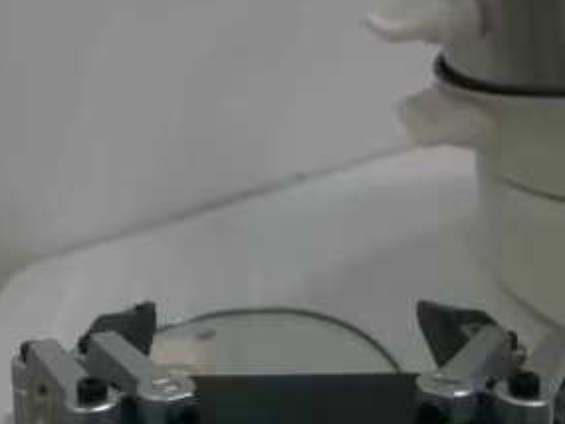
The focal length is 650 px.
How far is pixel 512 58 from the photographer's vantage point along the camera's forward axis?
0.308m

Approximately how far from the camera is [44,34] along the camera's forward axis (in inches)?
25.14

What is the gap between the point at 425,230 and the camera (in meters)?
0.539

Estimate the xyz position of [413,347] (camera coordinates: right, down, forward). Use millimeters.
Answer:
(79, 82, 408)

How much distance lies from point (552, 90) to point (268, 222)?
0.378 m

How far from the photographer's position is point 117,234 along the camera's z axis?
2.373 ft

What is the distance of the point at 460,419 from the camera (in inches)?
6.21

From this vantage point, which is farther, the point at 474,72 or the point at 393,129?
the point at 393,129

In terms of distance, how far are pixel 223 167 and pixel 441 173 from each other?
23.0 centimetres

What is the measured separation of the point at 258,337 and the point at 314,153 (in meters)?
0.300

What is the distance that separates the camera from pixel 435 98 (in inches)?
14.81

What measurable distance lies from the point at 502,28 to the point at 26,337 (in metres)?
0.456

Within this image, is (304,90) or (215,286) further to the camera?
(304,90)

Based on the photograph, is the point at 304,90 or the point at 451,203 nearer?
the point at 451,203

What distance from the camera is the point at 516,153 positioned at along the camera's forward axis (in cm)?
33.3

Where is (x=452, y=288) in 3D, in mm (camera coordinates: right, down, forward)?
(115, 51, 453)

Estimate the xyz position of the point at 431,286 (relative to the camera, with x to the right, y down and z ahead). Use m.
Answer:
(0.103, 0.051, 0.464)

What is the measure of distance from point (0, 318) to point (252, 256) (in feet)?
0.812

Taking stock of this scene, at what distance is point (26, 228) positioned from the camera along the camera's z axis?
711 millimetres

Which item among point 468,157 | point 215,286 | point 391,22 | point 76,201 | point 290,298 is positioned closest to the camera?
point 391,22

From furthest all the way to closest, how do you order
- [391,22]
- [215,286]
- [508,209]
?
[215,286] > [508,209] > [391,22]

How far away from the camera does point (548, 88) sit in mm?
298

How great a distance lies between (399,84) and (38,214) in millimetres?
418
